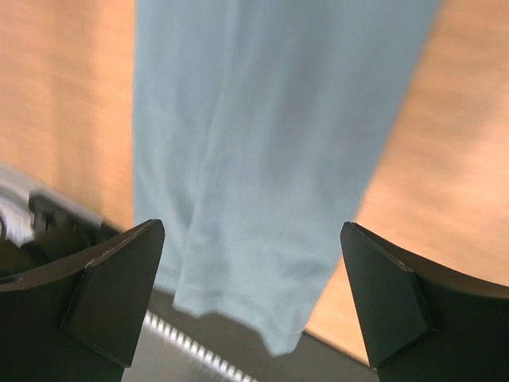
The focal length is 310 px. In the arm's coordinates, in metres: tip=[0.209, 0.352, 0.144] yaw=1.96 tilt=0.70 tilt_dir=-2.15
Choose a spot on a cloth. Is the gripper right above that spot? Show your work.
Cloth: at (267, 99)
Going straight down, the gripper lands at: (319, 168)
Error right in the image ~ -0.048 m
Error up in the image ~ 0.055 m
Image right, in the arm's axes = (cos(yaw), sin(yaw)) = (cos(1.96), sin(1.96)) = (-0.379, 0.925)
Image up, in the arm's axes = (-sin(yaw), cos(yaw)) = (-0.925, -0.379)
Move = error right * image right + error up * image up = -0.048 * (-0.379, 0.925) + 0.055 * (-0.925, -0.379) = (-0.033, -0.065) m
Target = tip + move = (0.209, 0.352) + (-0.033, -0.065) = (0.176, 0.287) m
Length of the move = sqrt((-0.033)**2 + (-0.065)**2) = 0.073 m
Lined up (within 0.02 m)? 0.073 >= 0.02, so no
